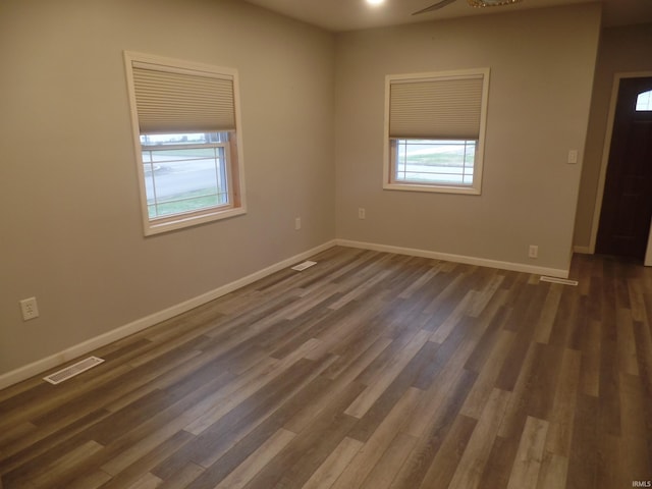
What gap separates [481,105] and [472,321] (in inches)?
89.4

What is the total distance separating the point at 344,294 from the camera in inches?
154

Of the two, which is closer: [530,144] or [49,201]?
[49,201]

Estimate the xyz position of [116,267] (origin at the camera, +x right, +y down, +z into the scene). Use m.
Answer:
(-1.46, 0.16, 3.00)

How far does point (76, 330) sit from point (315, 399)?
5.46 ft

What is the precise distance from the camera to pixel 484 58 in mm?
4238

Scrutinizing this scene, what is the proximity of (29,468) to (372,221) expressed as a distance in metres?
4.09

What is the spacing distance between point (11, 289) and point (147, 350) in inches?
34.6

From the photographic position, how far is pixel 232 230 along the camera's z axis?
3.95 m

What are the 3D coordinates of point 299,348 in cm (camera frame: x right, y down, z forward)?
(-19, 72, 296)

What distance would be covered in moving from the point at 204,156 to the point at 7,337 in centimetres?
195

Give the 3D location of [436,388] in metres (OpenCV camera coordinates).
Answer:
(0.64, 0.84, 2.50)

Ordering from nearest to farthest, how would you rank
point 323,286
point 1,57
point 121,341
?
point 1,57
point 121,341
point 323,286

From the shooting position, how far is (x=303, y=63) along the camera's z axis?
14.9 feet

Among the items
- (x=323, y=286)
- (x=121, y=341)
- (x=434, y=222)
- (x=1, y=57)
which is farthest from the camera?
(x=434, y=222)

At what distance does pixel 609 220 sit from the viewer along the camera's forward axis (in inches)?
196

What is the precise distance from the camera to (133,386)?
253 cm

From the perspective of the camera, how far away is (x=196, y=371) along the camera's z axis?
8.82ft

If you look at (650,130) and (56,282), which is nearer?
(56,282)

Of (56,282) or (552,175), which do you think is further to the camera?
(552,175)

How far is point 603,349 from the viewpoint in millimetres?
2920

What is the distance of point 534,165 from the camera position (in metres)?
4.22

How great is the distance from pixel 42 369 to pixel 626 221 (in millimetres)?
5736
